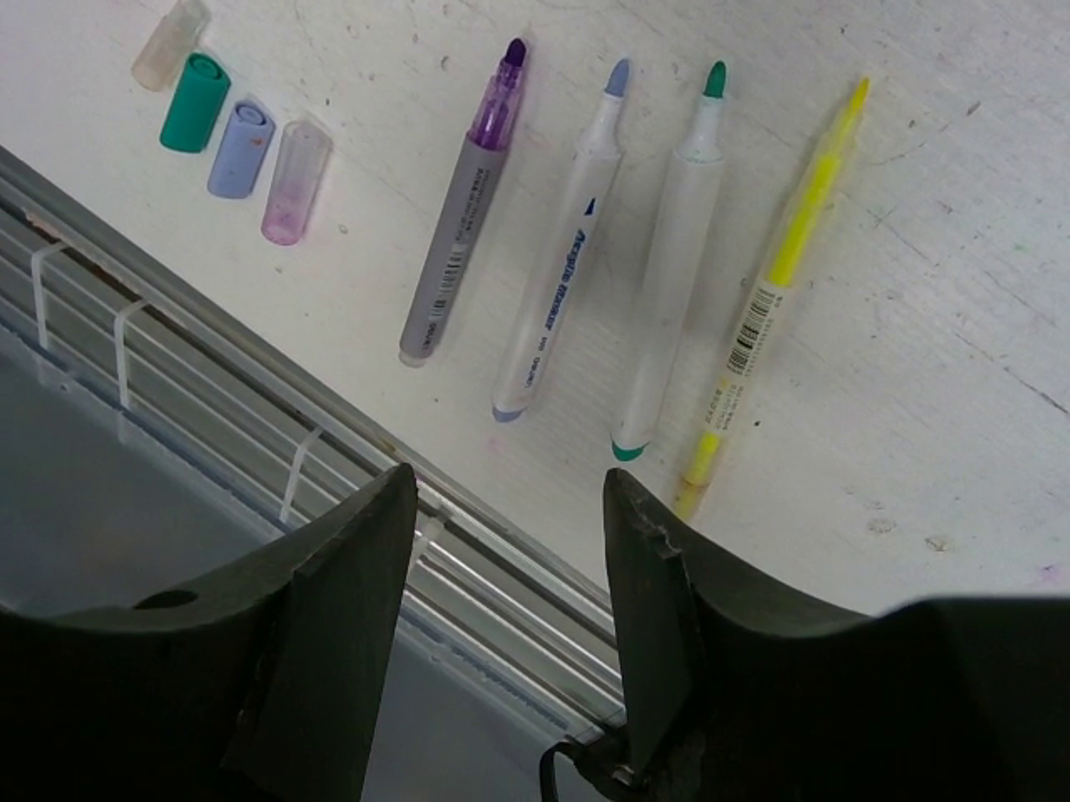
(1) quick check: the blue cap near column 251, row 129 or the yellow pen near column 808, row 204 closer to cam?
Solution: The yellow pen
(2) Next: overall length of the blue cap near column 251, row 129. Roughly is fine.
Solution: 31 mm
